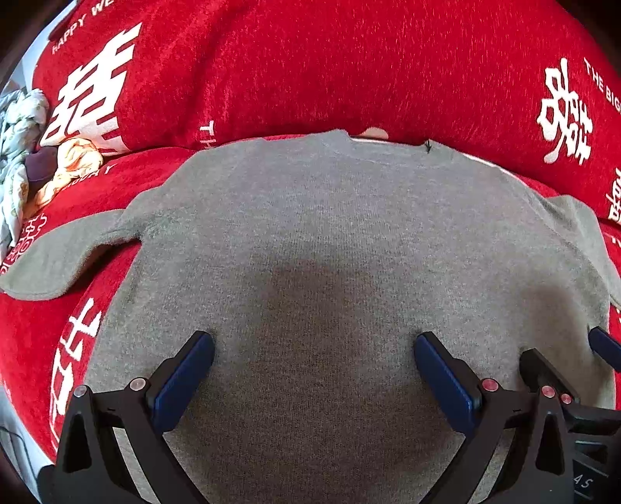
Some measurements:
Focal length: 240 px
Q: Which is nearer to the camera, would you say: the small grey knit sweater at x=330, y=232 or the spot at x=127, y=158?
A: the small grey knit sweater at x=330, y=232
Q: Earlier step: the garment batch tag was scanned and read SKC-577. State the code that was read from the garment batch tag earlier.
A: SKC-577
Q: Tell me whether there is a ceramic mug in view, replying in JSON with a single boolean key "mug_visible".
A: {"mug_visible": false}
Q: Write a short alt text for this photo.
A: Grey long-sleeved top laid flat on red fabric with white characters, seen from behind robot grippers.
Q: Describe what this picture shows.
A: A grey long-sleeved top is spread out on red fabric with white lettering, with black and blue gripper fingers reaching in from the bottom of the view.
